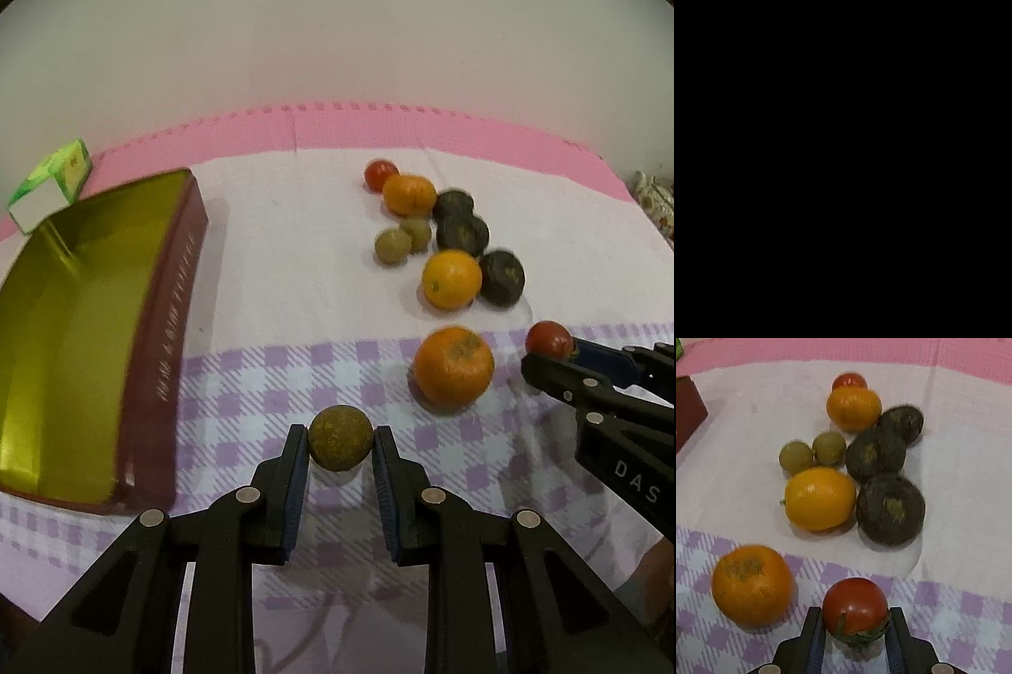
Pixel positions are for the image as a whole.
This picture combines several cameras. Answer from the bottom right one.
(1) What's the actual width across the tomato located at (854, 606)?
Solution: 2.7cm
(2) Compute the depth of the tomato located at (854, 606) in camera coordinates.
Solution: 10.9cm
